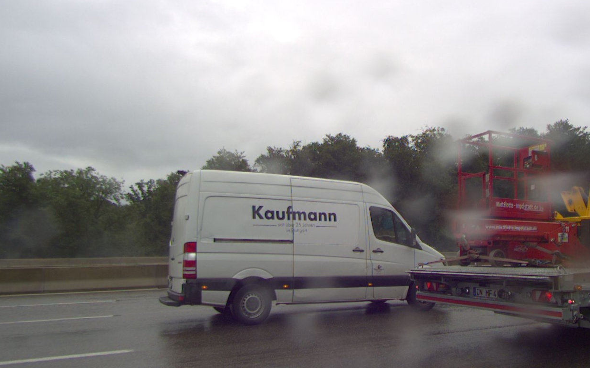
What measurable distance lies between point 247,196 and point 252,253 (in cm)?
97

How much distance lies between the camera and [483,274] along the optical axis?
17.7 feet

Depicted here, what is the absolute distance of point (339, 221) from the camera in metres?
8.86

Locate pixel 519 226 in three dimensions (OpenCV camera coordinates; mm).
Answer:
(3051, 545, 6142)

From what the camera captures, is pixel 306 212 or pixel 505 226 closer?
pixel 505 226

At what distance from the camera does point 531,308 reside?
459 centimetres

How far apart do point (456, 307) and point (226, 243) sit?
3.98 metres

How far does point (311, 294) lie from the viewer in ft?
27.6

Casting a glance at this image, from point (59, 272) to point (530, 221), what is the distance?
50.5 ft

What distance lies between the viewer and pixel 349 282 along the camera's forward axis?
28.6ft

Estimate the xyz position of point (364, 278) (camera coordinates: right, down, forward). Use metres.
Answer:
(1.32, 1.74, 8.80)

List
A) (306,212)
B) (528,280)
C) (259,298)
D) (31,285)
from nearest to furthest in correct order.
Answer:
(528,280) → (259,298) → (306,212) → (31,285)

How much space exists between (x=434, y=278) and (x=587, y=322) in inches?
74.8

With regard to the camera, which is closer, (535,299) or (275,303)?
(535,299)

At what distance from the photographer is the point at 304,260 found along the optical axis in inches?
331

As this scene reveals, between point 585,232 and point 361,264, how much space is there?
3851mm

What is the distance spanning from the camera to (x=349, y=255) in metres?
8.80

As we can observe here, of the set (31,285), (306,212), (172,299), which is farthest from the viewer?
(31,285)

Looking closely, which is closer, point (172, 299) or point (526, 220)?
point (526, 220)

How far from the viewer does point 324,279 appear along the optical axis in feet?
28.0

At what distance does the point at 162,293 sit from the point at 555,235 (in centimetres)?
601

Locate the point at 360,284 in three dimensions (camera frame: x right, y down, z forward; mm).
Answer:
(1258, 1858, 8809)

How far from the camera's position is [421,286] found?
244 inches
